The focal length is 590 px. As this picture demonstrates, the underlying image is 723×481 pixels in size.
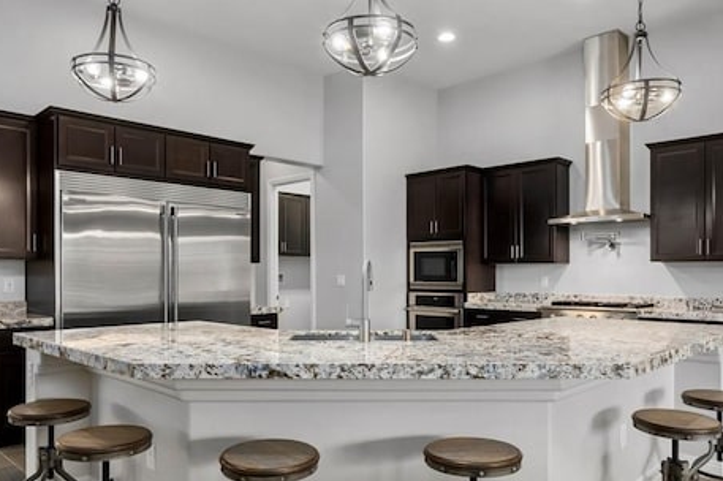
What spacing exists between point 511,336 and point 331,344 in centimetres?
92

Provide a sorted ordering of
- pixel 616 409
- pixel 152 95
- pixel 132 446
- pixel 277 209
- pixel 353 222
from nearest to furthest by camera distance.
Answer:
pixel 132 446 → pixel 616 409 → pixel 152 95 → pixel 353 222 → pixel 277 209

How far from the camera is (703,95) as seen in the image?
17.9 ft

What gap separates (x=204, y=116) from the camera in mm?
5874

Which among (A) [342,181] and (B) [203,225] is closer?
(B) [203,225]

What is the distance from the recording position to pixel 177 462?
245 cm

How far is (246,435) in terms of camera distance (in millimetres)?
2366

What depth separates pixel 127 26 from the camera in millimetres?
5407

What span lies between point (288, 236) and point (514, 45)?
3889 mm

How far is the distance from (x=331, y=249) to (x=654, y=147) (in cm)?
354

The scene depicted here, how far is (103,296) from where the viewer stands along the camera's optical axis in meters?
4.48

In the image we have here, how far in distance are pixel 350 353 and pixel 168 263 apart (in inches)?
119

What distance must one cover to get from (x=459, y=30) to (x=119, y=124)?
10.5ft

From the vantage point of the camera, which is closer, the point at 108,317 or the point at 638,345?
the point at 638,345

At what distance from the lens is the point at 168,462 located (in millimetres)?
2520

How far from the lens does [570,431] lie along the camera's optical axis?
249 cm

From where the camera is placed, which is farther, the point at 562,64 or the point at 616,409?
the point at 562,64

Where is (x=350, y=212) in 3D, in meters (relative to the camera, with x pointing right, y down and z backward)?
(-0.12, -0.31, -6.74)

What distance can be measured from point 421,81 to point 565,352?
545cm

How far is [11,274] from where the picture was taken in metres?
4.62

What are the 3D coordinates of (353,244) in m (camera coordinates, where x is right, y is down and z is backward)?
(-0.09, 0.05, -6.72)

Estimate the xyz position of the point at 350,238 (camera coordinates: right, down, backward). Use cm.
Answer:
(-13, -2, -677)

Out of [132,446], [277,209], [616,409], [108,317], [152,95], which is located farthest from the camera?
[277,209]
